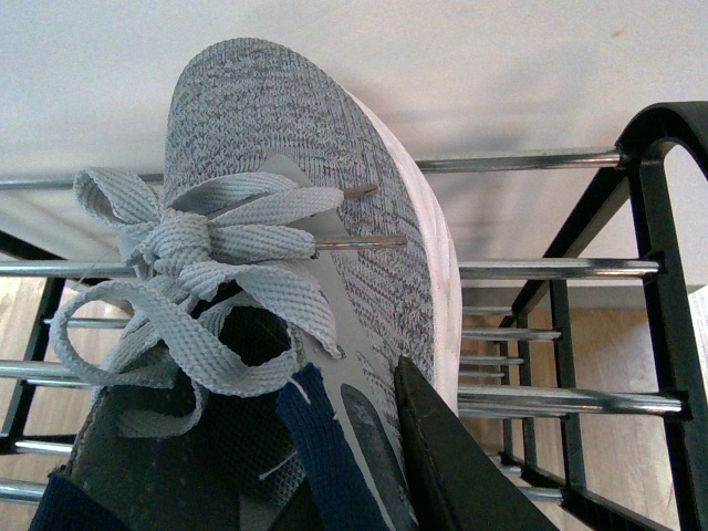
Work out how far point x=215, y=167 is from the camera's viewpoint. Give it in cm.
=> about 12.3cm
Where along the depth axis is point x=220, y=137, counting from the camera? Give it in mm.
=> about 131mm
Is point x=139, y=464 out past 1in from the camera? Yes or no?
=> yes
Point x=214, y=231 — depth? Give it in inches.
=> about 3.2in
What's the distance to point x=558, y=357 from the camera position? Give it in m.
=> about 0.367m
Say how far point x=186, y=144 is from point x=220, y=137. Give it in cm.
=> about 1.2cm
